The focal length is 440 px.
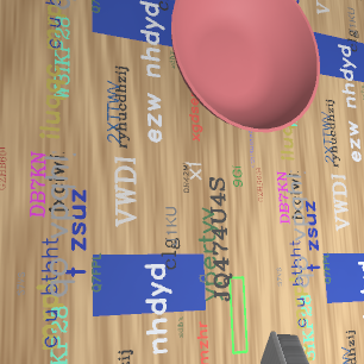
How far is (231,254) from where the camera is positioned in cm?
38.4

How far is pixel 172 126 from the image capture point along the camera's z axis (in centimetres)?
37.8

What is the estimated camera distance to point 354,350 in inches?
16.94

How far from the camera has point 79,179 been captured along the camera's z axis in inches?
12.99

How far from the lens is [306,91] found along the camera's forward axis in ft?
1.362

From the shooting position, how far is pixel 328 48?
19.11 inches

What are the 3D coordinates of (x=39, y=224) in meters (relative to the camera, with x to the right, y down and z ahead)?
(-0.104, 0.031, 0.309)

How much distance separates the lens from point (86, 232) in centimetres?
32.5

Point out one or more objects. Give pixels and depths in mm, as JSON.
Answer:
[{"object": "bowl", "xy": [245, 48], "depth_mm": 427}]

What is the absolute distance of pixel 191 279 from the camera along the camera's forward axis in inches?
14.21
